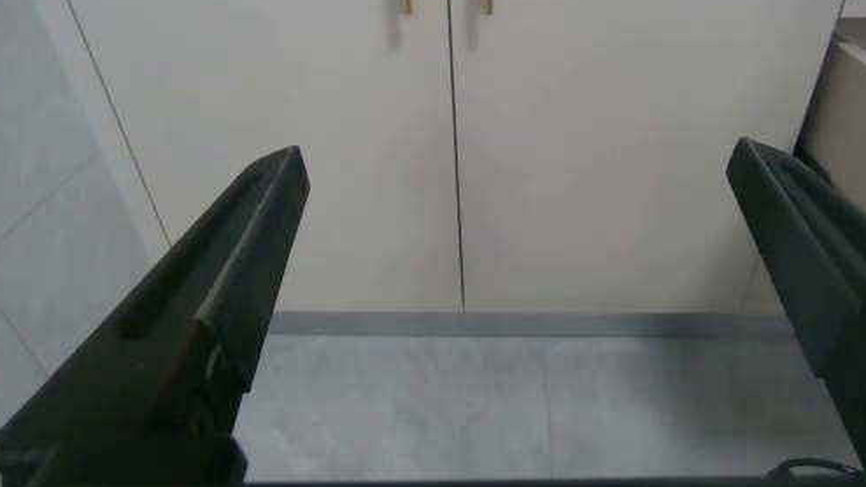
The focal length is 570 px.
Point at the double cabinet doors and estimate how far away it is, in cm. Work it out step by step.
Position in the image: (446, 76)
Endpoints: (106, 88), (810, 88)
Span in pixels = 810 - 106 = 704 px
Physical span ≈ 80.6 cm
Distance = focal length × physical span / span in pixels = 570 × 80.6 / 704 = 65.3 cm
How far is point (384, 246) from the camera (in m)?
0.795
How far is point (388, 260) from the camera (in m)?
0.811
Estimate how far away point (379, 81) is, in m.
0.648
